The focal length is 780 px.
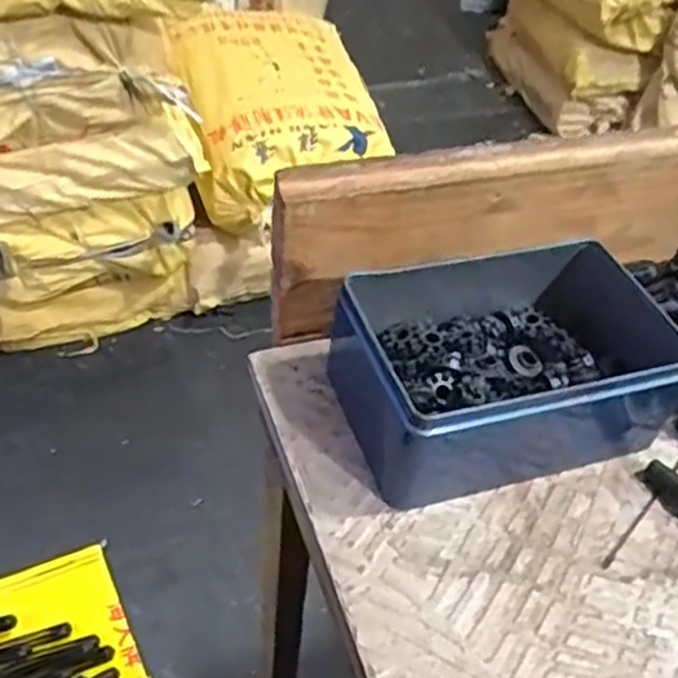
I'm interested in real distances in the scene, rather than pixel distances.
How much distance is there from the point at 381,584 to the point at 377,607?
1.1 centimetres

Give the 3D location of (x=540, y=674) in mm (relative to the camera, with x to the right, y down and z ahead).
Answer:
(79, 131, 306)

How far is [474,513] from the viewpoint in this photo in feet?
1.168

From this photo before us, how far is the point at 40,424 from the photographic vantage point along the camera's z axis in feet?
4.255

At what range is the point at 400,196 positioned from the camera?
0.378 metres

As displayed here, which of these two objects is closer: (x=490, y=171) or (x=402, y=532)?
(x=402, y=532)

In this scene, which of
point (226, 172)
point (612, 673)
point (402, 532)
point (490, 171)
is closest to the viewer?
point (612, 673)

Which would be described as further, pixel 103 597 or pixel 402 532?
pixel 103 597

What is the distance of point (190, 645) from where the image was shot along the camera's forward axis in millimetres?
1083

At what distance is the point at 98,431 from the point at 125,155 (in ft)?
1.481

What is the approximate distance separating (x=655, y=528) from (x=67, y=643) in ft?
3.022

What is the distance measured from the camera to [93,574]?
1.134 meters

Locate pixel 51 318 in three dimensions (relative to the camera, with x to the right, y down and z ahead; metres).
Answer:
(-0.516, -0.037, 1.408)

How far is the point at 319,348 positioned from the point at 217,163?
3.489 ft

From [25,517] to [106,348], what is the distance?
375 mm

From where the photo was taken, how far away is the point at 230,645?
108.3 centimetres

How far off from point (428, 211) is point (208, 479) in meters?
0.945

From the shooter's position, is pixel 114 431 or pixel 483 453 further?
pixel 114 431

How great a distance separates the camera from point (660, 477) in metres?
0.376

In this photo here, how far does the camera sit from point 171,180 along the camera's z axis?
1.283 metres

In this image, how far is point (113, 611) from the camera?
1097 millimetres

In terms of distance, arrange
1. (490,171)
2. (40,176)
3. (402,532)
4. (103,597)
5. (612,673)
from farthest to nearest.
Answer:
(40,176)
(103,597)
(490,171)
(402,532)
(612,673)

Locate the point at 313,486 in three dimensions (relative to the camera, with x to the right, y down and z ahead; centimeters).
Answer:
(-1.2, 6.7, 35.7)
